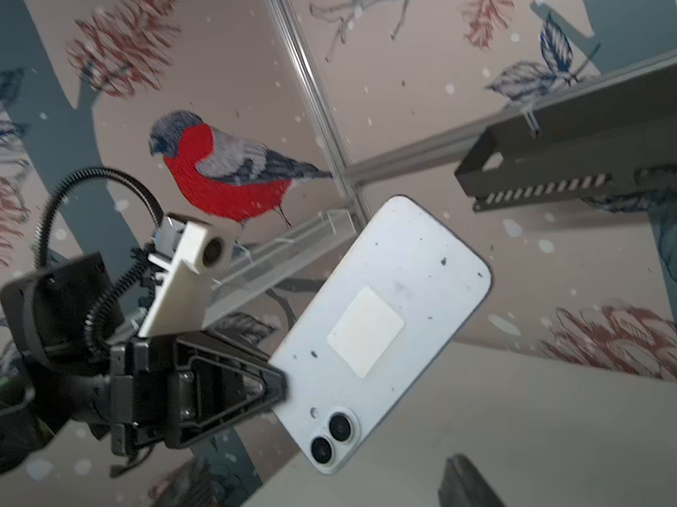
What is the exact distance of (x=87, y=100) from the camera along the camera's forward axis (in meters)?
0.70

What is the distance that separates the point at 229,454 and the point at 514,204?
66.9 centimetres

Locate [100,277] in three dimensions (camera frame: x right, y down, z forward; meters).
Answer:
(-0.183, 0.017, 0.315)

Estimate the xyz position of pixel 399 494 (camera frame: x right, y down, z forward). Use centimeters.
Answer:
(9.0, 33.7, 64.2)

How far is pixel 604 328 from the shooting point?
68.6 cm

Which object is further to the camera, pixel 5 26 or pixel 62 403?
pixel 5 26

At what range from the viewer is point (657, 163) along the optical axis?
39.7 centimetres

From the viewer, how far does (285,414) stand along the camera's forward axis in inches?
9.93

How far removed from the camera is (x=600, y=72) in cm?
54.1

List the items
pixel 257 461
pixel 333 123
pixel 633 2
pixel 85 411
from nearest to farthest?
1. pixel 85 411
2. pixel 633 2
3. pixel 257 461
4. pixel 333 123

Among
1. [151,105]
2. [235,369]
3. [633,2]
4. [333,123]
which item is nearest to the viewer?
[235,369]

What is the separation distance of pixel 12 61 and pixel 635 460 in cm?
104.5

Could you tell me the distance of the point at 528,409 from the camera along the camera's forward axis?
68.9 cm

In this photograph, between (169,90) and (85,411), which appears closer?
(85,411)

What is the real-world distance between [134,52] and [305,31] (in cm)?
35.2

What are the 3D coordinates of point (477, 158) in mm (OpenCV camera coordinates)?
(196, -127, 595)

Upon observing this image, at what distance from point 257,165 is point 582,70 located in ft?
1.95

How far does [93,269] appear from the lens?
12.21 inches

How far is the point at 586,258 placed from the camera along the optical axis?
2.180 ft

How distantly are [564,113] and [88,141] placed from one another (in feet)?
2.43

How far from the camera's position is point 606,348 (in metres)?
0.70

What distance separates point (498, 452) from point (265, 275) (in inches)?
18.32

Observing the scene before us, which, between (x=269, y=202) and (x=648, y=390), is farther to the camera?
(x=269, y=202)
